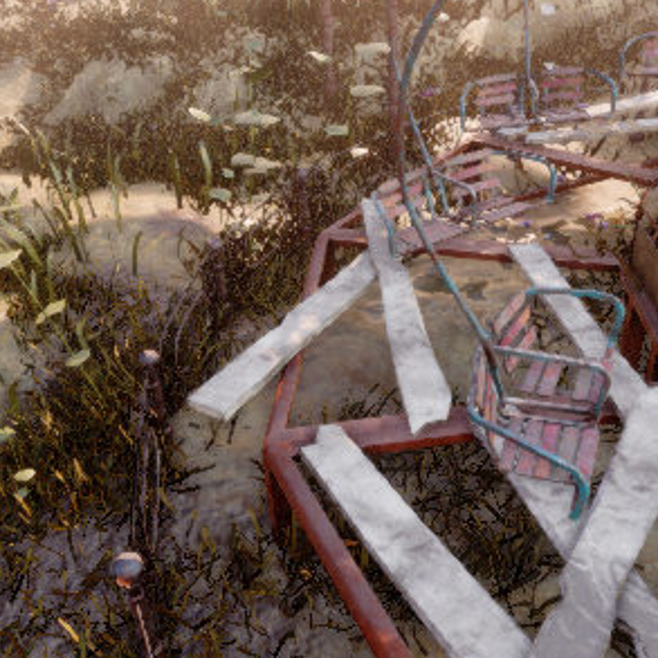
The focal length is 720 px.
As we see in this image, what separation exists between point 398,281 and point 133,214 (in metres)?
5.64

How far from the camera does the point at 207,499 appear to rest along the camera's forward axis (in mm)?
5230

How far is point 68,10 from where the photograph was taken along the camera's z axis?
67.3 ft

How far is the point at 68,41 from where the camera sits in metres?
16.2

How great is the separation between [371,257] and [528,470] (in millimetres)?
3132

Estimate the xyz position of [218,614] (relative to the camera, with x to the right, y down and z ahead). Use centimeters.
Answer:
(-70, 176, 437)

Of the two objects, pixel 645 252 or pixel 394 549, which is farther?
pixel 645 252

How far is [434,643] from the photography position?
450cm

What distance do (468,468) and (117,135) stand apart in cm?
1078

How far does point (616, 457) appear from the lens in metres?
4.14

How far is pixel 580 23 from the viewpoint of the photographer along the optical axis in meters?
15.5

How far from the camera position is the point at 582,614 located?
330cm

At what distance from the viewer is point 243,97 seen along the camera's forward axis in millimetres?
14125

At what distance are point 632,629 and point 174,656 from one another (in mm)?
2540

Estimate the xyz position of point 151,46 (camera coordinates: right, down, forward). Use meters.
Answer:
(-4.27, -6.68, 16.50)

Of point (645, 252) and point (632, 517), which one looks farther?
point (645, 252)

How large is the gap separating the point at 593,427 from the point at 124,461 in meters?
3.49

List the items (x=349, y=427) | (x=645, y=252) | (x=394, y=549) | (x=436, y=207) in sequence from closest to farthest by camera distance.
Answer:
(x=394, y=549)
(x=349, y=427)
(x=645, y=252)
(x=436, y=207)

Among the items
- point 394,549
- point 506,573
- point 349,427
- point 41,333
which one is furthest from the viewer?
point 41,333

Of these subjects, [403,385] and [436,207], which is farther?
[436,207]

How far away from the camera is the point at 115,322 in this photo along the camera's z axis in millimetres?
7394

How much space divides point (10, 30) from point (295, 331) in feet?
56.3

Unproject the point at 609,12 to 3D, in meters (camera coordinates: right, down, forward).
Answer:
(5.27, -6.15, 15.03)
